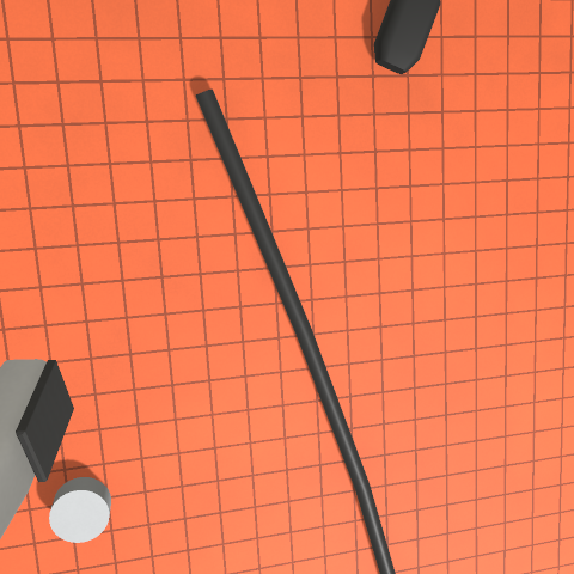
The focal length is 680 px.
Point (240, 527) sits 282mm from the camera.
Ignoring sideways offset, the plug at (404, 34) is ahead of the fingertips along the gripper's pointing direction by 168mm.
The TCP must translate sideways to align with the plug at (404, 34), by 28mm to the right.
